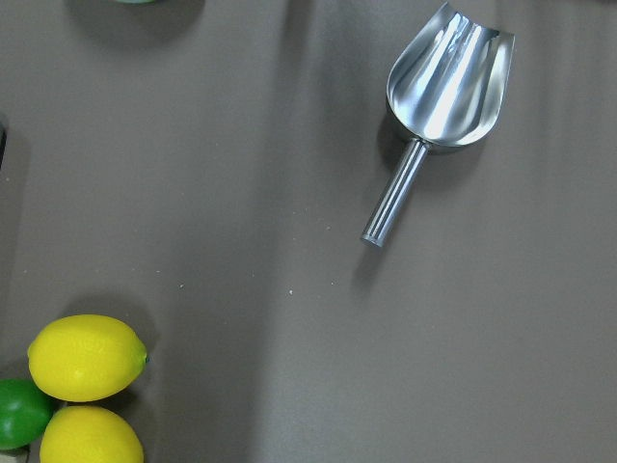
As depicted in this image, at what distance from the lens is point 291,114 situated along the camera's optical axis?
0.41 m

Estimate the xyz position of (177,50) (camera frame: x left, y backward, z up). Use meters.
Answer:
(0.124, -0.420, 0.169)

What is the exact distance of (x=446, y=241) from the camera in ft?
1.31

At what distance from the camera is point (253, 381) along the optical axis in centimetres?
39.0

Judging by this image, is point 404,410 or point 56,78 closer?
point 404,410

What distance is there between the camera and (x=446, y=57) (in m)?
0.40

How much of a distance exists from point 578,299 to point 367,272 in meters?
0.19

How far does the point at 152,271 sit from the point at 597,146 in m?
0.42

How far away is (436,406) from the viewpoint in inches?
15.25

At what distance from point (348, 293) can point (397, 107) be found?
0.17 meters

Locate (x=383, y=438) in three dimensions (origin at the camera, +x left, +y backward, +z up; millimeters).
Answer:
(-64, -385, -180)

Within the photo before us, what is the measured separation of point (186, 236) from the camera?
1.322 feet

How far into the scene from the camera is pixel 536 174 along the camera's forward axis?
0.41 meters

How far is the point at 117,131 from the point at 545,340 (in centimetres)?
42.9

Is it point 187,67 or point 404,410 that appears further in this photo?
point 187,67

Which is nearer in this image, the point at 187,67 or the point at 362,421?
the point at 362,421

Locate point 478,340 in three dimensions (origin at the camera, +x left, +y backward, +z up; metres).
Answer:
(-0.149, -0.392, -0.098)

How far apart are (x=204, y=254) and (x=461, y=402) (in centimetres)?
26.0

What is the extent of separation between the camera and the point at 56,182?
40.9 cm

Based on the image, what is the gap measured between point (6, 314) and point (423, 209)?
1.267 ft

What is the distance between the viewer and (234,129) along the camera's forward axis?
1.353 feet
